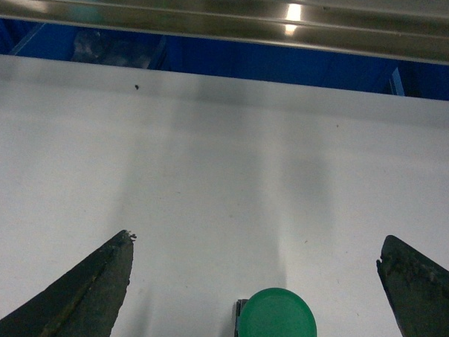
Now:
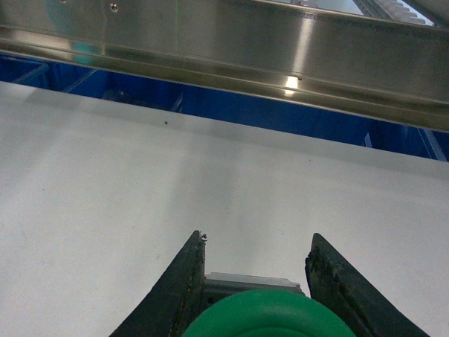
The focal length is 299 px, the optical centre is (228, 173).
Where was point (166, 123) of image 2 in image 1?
[137, 87]
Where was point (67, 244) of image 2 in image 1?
[12, 284]
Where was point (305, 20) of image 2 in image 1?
out of view
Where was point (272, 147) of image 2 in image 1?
[284, 110]
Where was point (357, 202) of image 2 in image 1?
[405, 183]
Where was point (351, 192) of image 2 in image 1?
[396, 168]
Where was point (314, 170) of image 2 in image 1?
[344, 140]
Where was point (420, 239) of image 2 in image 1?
out of view
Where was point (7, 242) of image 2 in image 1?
out of view
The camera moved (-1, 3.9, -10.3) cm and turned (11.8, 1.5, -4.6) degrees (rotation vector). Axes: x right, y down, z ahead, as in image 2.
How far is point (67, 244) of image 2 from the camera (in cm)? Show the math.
In image 1: (12, 284)
Lens distortion: small
With the camera's turn undone = (12, 284) rotated by (-11.8, -1.5, 4.6) degrees = (-35, 343)
Disparity in x = -35 − 67 = -102 px
Pixels from centre = -35 − 228 = -263 px
Depth = (focal length × move right − pixels from centre × move ahead) ÷ disparity = (299 × (-1) − (-263) × (-10.3)) ÷ (-102) = (-299 − 2708.9) ÷ (-102) = -3007.9 ÷ (-102) = 29.5 cm
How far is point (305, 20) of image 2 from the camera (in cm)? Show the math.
In image 1: out of view, so can't triangulate
Depth by eye ≈ 27.3 cm
